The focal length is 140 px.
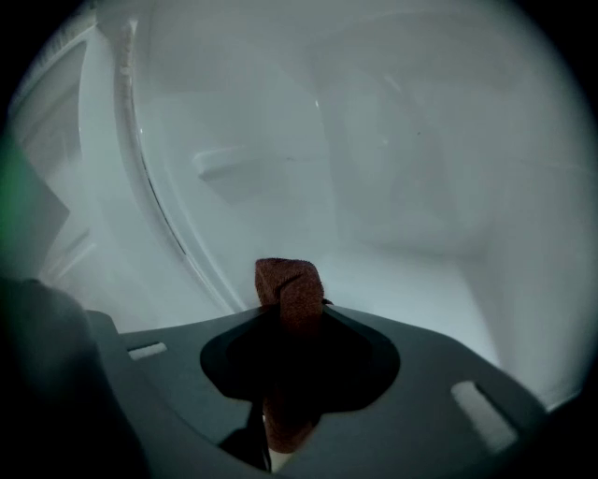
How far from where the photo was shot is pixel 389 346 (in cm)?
4.5

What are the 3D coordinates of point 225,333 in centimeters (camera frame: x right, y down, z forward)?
(-3.7, 4.9, 5.7)

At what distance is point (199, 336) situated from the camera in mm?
51

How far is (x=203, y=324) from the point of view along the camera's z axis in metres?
0.06

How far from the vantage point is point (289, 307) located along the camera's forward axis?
8.6 centimetres

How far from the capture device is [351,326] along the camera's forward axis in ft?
0.21

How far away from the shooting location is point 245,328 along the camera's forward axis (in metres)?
0.06

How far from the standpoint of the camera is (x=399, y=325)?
0.06 meters

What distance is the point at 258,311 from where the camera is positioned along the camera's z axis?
85 mm

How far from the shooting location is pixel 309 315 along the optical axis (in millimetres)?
85
